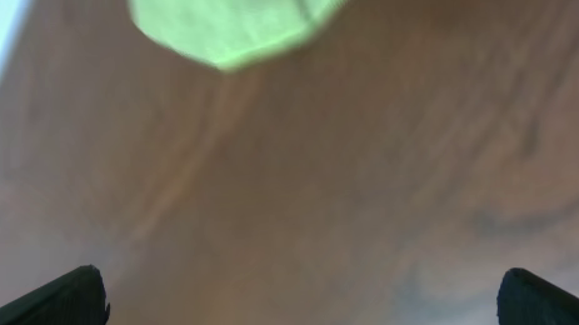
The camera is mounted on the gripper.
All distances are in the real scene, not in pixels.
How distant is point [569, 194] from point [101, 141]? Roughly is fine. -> They're about 43 centimetres apart.
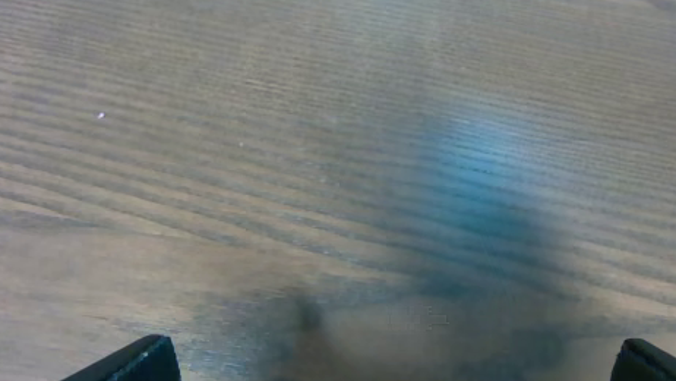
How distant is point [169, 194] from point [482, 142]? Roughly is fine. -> They're about 14 centimetres apart.
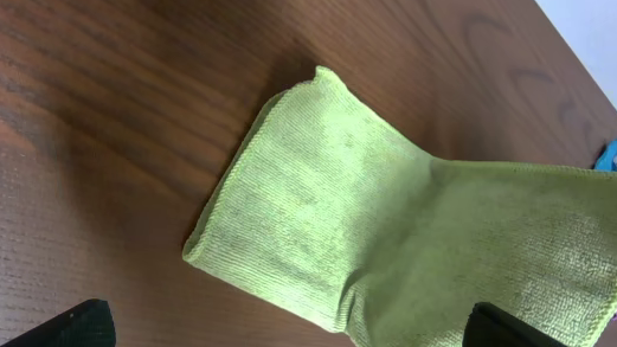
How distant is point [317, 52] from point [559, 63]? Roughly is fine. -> They're about 41 centimetres apart.
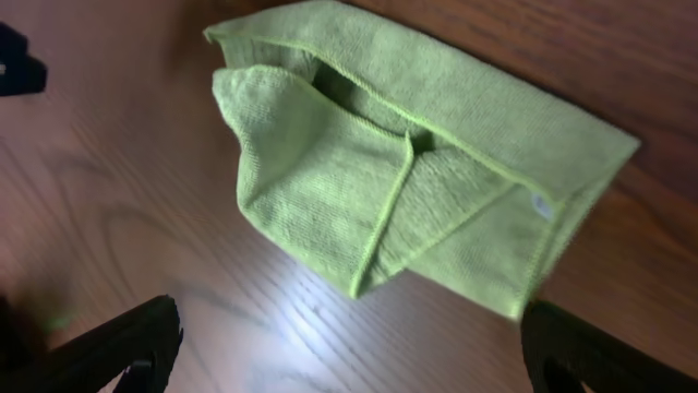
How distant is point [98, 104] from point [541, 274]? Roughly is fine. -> They're about 40 centimetres apart.
